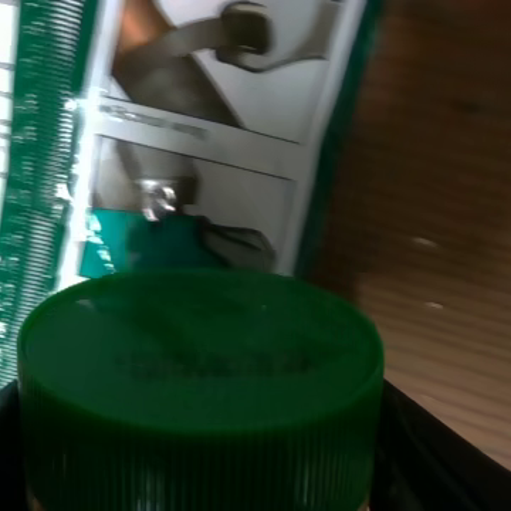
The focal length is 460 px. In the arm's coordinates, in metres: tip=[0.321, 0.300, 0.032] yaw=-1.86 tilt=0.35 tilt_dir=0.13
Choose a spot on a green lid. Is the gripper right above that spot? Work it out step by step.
Green lid: pixel (200, 371)
Where the gripper would land: (209, 356)
Offset right in the image ≈ 0.005 m
Offset up in the image ≈ 0.018 m, ignoring height (the point only appears below the landing spot because of the viewpoint)
Image right, in the arm's axes = (cos(yaw), sin(yaw)) = (cos(-1.86), sin(-1.86)) = (-0.285, -0.958)
Image up, in the arm's axes = (-sin(yaw), cos(yaw)) = (0.958, -0.285)
Move = offset right * image right + offset up * image up = 0.005 * (-0.285, -0.958) + 0.018 * (0.958, -0.285) = (0.016, -0.010) m
Target = tip + move = (0.321, 0.300) + (0.016, -0.010) = (0.337, 0.290) m
Length of the move = sqrt(0.016^2 + (-0.010)^2) = 0.019 m
Lined up (within 0.02 m)? 0.019 < 0.02, so yes
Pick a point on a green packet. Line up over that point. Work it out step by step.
Green packet: pixel (94, 139)
Where the gripper would land: (209, 356)
Offset right in the image ≈ -0.027 m
Offset up in the image ≈ 0.061 m
Image right, in the arm's axes = (cos(yaw), sin(yaw)) = (cos(-1.86), sin(-1.86)) = (-0.285, -0.958)
Image up, in the arm's axes = (-sin(yaw), cos(yaw)) = (0.958, -0.285)
Move = offset right * image right + offset up * image up = -0.027 * (-0.285, -0.958) + 0.061 * (0.958, -0.285) = (0.066, 0.008) m
Target = tip + move = (0.321, 0.300) + (0.066, 0.008) = (0.387, 0.308) m
Length of the move = sqrt(0.066^2 + 0.008^2) = 0.066 m
Lined up before the move (within 0.02 m)? 0.066 >= 0.02, so no
